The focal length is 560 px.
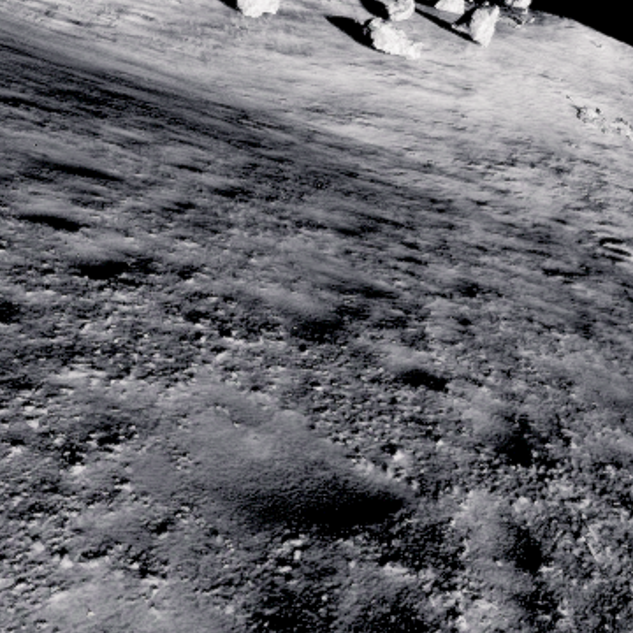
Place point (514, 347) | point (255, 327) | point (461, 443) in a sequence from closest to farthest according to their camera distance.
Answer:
point (461, 443)
point (255, 327)
point (514, 347)

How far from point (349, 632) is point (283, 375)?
7.29 ft

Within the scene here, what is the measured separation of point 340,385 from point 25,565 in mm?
2991

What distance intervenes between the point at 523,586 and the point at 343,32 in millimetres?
34439

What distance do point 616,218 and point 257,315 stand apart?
19.2 m

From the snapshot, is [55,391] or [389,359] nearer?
[55,391]

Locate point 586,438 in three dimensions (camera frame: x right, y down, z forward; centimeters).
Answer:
(271, 123, 604)

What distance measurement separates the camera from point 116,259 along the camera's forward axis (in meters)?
5.43

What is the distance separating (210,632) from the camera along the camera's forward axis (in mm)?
2572

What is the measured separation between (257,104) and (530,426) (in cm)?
1659

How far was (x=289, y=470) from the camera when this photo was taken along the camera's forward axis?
3756 mm

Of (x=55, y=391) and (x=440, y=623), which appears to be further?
(x=55, y=391)

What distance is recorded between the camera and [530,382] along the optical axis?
680 centimetres

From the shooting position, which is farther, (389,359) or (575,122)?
(575,122)

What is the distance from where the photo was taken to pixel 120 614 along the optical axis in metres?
2.46

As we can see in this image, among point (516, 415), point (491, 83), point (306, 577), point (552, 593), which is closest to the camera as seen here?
point (306, 577)

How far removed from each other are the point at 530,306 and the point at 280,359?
6.04 m

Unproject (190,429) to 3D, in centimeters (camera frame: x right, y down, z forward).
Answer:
(-85, 75, 371)

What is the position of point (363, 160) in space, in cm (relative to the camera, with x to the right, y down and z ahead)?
(130, -461, 1659)

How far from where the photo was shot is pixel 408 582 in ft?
10.9

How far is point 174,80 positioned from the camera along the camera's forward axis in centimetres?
1813

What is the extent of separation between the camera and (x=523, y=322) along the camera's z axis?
8.72 m

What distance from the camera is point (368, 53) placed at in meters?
31.1
